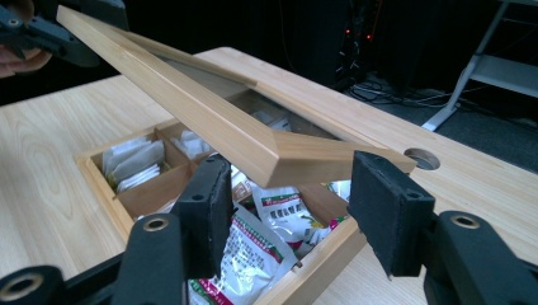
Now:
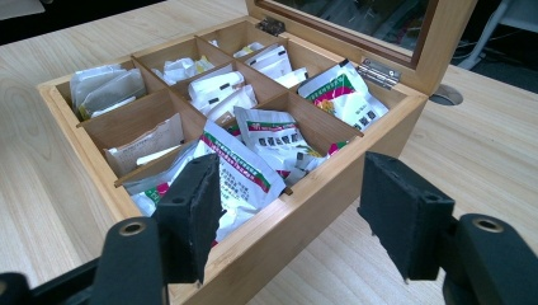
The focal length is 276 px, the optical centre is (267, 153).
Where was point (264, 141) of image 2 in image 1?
[274, 214]
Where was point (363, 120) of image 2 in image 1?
hidden
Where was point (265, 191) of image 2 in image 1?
[279, 262]
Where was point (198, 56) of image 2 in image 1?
hidden
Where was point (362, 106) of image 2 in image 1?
hidden
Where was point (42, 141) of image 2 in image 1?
[63, 200]
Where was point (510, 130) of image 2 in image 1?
[481, 194]
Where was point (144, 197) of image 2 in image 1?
hidden
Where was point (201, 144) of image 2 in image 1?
hidden
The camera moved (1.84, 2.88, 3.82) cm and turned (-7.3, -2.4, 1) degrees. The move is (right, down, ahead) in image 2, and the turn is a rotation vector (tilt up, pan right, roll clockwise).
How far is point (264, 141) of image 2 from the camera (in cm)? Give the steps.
Match in image 1: (274, 214)
Lens distortion: small
With the camera's turn undone = (274, 214) rotated by (7.3, 2.4, -1) degrees = (286, 178)
Shift in y = 178 - 141 = 37 px
Pixels from centre = 178 - 153 = 25 px
Depth = (focal length · move down - pixels from centre · move ahead) / shift = (276 · 2.88 - 25 · 3.82) / 37 = (794.88 - 95.5) / 37 = 699.38 / 37 = 18.9 cm
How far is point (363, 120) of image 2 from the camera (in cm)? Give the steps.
Match in image 1: hidden, so can't triangulate
Depth ≈ 22.8 cm
